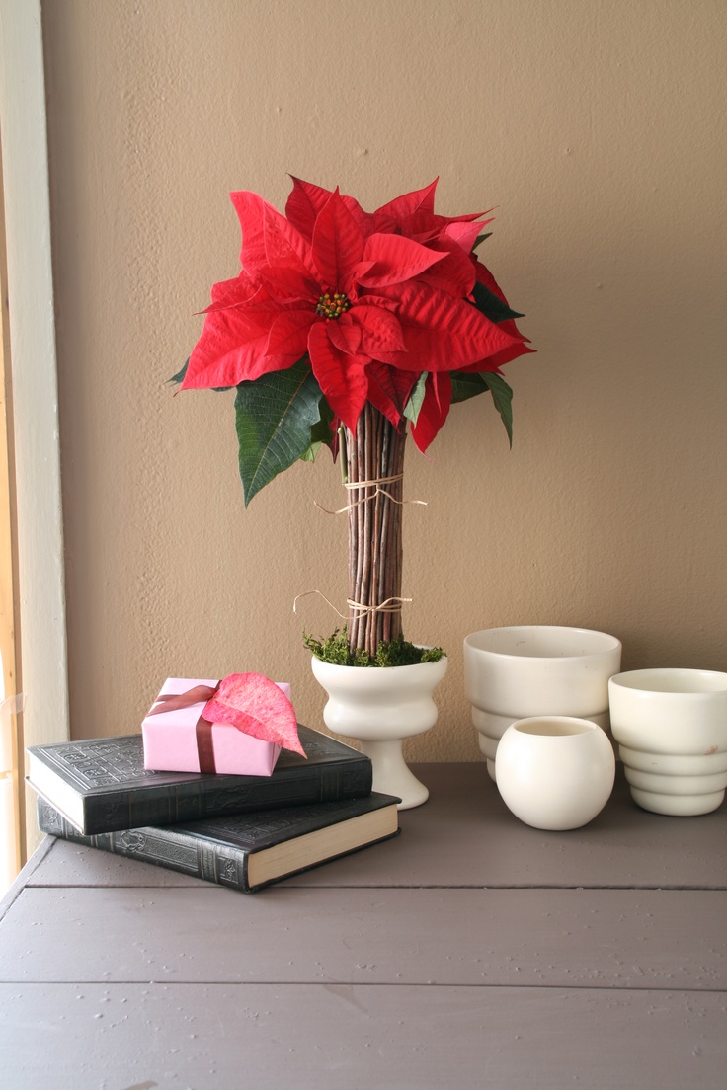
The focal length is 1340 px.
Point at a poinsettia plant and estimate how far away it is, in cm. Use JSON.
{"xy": [354, 357], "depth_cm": 95.0}
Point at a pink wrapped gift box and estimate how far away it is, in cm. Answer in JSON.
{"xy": [186, 742], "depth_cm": 93.1}
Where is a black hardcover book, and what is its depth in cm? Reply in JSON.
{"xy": [246, 838], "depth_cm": 88.7}
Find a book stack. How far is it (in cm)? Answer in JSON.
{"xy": [213, 810], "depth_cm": 91.8}
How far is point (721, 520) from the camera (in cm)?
114.8
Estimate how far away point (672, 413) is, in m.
1.14
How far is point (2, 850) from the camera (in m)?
1.17
